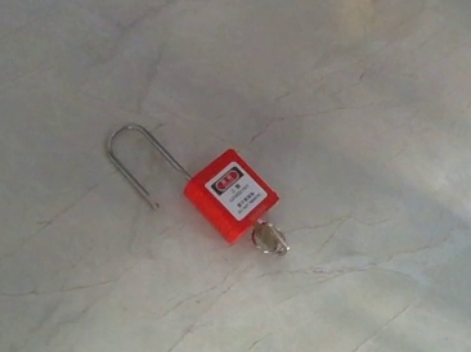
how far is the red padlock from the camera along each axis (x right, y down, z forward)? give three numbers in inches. (0.1, 1.1, 11.8)
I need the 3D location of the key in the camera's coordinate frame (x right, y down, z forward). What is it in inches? (1.3, 1.8, 12.4)
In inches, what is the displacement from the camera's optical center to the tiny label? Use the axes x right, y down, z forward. (0.5, 0.7, 12.1)
